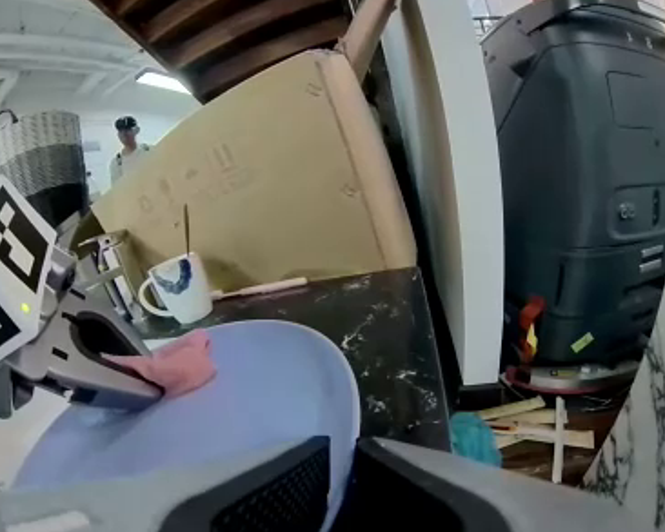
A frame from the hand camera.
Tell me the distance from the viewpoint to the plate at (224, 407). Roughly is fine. About 17 cm.
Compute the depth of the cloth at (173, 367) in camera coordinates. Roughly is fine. About 20 cm.
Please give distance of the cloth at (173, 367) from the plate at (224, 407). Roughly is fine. About 6 cm.
